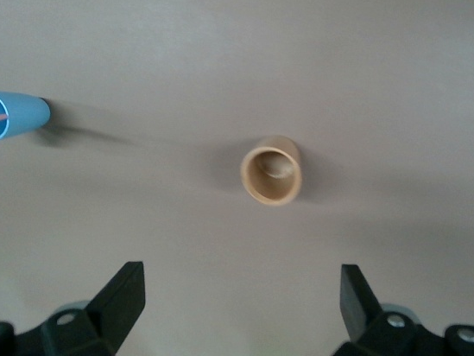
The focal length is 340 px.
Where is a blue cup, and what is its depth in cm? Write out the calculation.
Pixel: (15, 116)
Opposite edges: (20, 93), (20, 134)
Size in the image = 134 − 93 = 41 px
Actual size ≈ 6.8 cm
Distance from the camera = focal length × actual size / size in the image = 340 × 6.8 / 41 = 56.4 cm
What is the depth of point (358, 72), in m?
0.54
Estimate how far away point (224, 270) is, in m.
0.63
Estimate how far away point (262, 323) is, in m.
0.65
